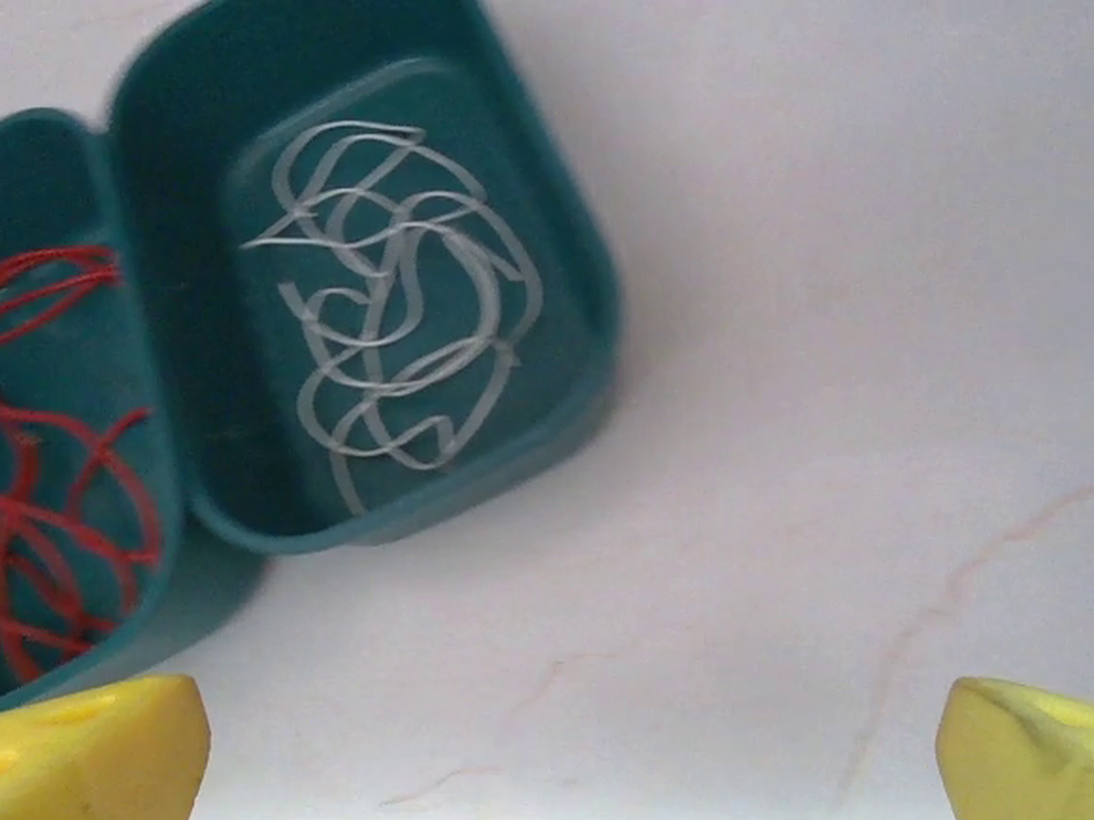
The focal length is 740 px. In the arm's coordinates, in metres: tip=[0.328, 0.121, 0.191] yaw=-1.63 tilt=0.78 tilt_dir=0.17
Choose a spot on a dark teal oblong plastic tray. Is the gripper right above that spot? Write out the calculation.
Dark teal oblong plastic tray: pixel (246, 74)
Going straight down, the gripper lands at: (680, 688)
Error right in the picture ≈ -0.182 m
Error up in the picture ≈ 0.264 m
Picture right, in the arm's axes = (cos(yaw), sin(yaw)) = (cos(-1.63), sin(-1.63)) = (-0.059, -0.998)
Picture up, in the arm's axes = (-sin(yaw), cos(yaw)) = (0.998, -0.059)
Move = error right × picture right + error up × picture up = -0.182 × (-0.059, -0.998) + 0.264 × (0.998, -0.059) = (0.274, 0.166) m
Target = tip + move = (0.328, 0.121) + (0.274, 0.166) = (0.602, 0.287) m
Length of the move = √(0.274² + 0.166²) = 0.320 m
Lined up (within 0.02 m)? 0.320 ≥ 0.02, so no
